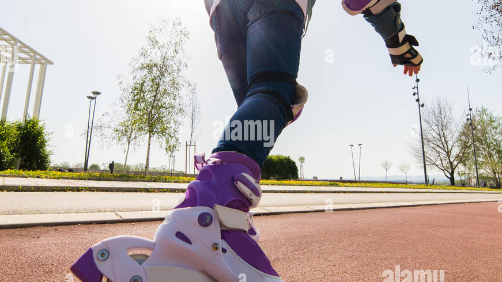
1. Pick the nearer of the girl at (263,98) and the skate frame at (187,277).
The skate frame
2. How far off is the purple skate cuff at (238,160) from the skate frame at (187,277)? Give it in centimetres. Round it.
~19 centimetres
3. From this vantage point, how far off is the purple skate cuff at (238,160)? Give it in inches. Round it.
~23 inches
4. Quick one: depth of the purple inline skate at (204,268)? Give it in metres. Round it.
~0.52 metres
